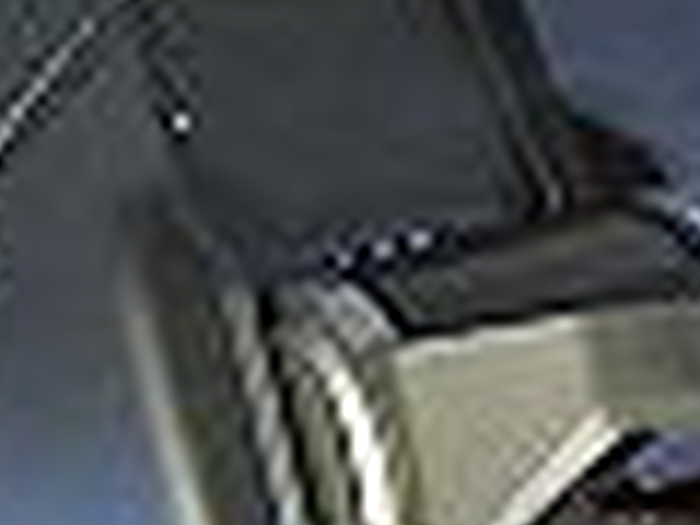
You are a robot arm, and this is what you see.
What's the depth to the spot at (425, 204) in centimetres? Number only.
49.9
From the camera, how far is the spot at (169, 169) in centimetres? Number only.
42.7
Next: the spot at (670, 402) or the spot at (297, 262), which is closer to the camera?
spot at (670, 402)
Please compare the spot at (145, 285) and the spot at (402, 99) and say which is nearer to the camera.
spot at (145, 285)
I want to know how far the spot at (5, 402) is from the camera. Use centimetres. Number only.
37.9
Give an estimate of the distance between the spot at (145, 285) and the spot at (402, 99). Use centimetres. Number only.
17.4
